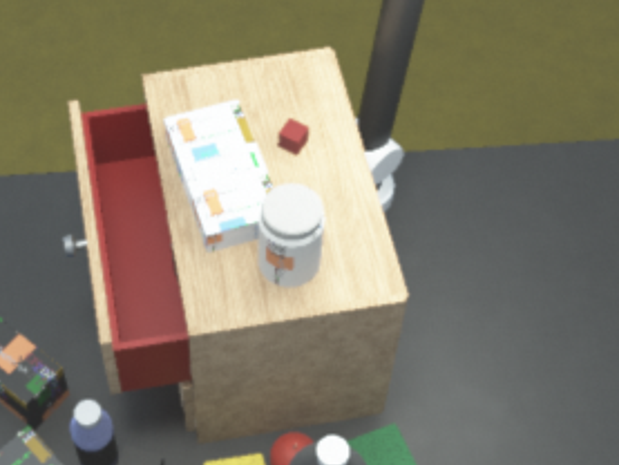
**Question:** Taking depth into account, what's the distance between the jar at 291,235 and the box at 220,173?
1: 0.32 m
2: 0.16 m
3: 0.08 m
4: 0.63 m
**Answer:** 2

**Question:** How far into the scene is the box at 220,173, counting from the camera?
1: 0.55 m
2: 1.36 m
3: 0.86 m
4: 0.35 m
**Answer:** 2

**Question:** Say which is more distant from the camera: the spot at pixel 50,376 or the jar at 291,235.
1: the jar at 291,235
2: the spot at pixel 50,376
**Answer:** 2

**Question:** What is the distance between the camera and the spot at pixel 512,450?
1: 1.55 m
2: 2.41 m
**Answer:** 1

**Question:** Quick one: depth of the spot at pixel 246,244?
1: 1.36 m
2: 4.63 m
3: 0.73 m
4: 2.50 m
**Answer:** 1

**Question:** Which is nearer in depth, the spot at pixel 356,378 or the spot at pixel 439,264?
1: the spot at pixel 356,378
2: the spot at pixel 439,264
**Answer:** 1

**Question:** Compare the spot at pixel 179,52 with the spot at pixel 1,396: which one is closer to the camera?
1: the spot at pixel 1,396
2: the spot at pixel 179,52
**Answer:** 1

